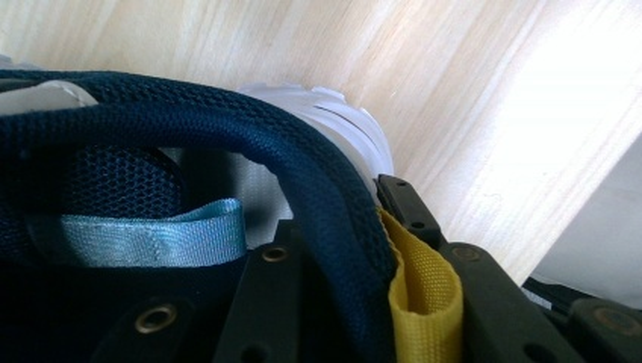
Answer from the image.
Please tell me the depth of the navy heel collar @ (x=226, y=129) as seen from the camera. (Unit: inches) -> About 2.9 inches.
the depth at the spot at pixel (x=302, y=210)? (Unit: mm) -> 73 millimetres, roughly.
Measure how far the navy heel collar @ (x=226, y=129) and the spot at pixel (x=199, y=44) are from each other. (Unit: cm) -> Roughly 11.1 centimetres.
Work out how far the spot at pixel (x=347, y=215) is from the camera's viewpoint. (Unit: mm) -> Close to 72 millimetres.
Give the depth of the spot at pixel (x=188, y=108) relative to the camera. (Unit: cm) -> Maybe 7.2 centimetres.
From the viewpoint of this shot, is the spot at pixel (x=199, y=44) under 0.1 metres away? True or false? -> False
